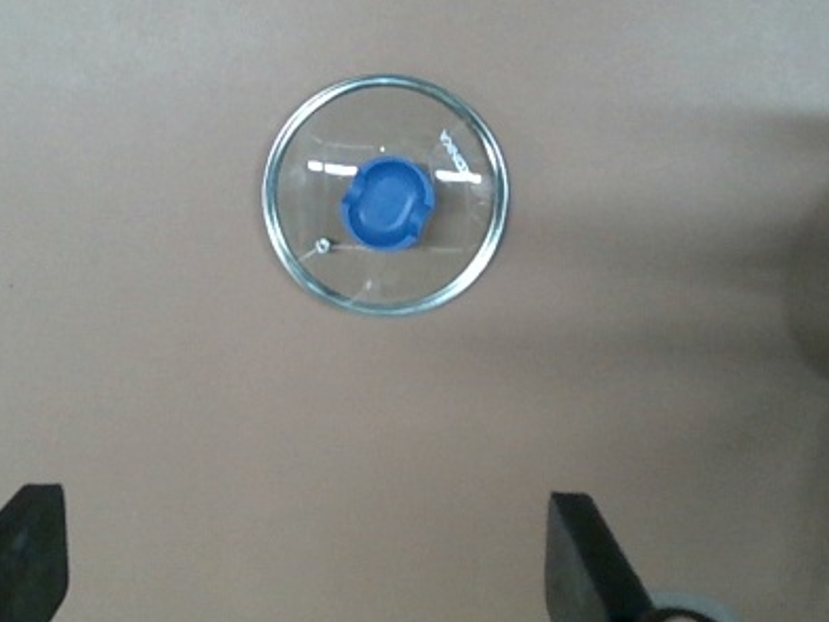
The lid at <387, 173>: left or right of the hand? I'm going with right.
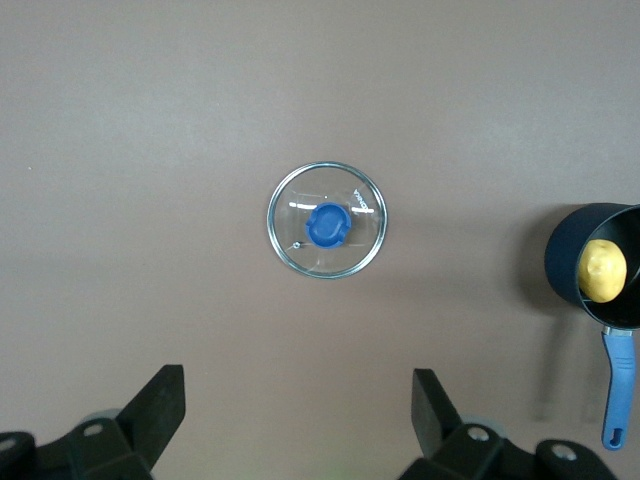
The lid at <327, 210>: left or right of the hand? I'm going with right.
